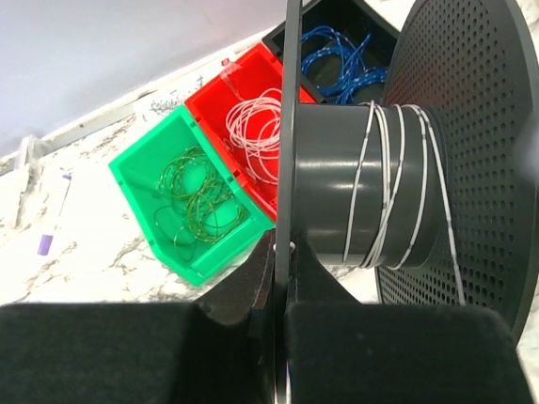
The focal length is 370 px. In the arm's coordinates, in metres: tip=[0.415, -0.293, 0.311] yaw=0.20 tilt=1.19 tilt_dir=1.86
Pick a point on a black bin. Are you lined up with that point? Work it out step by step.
Black bin: pixel (337, 7)
Where the gripper would land if lowered vertically: (355, 283)
Error right in the image ≈ -0.001 m
Error up in the image ≈ 0.329 m
Image right, in the arm's axes = (cos(yaw), sin(yaw)) = (cos(0.20), sin(0.20)) = (0.980, 0.199)
Image up, in the arm's axes = (-sin(yaw), cos(yaw)) = (-0.199, 0.980)
Move = error right × image right + error up × image up = -0.001 × (0.980, 0.199) + 0.329 × (-0.199, 0.980) = (-0.066, 0.322) m
Goal = tip + move = (0.415, -0.293) + (-0.066, 0.322) = (0.349, 0.029) m
Distance to move = √((-0.066)² + 0.322²) = 0.329 m
Lined up (within 0.02 m)? 0.329 ≥ 0.02, so no
